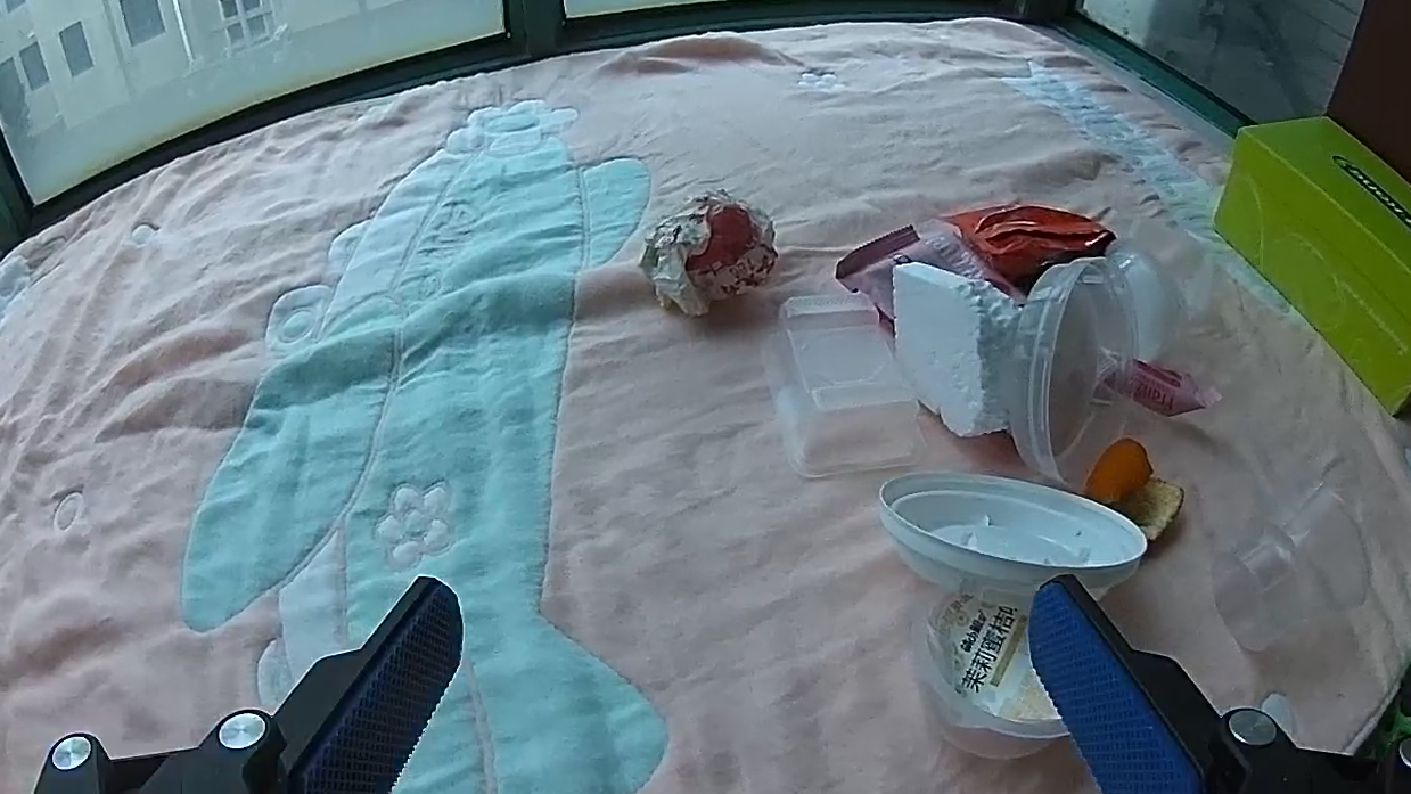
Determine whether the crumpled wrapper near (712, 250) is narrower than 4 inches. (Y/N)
Y

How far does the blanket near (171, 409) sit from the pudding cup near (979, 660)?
around 39.5 centimetres

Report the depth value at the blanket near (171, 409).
around 28.5 centimetres

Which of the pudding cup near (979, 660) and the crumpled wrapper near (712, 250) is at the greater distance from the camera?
the crumpled wrapper

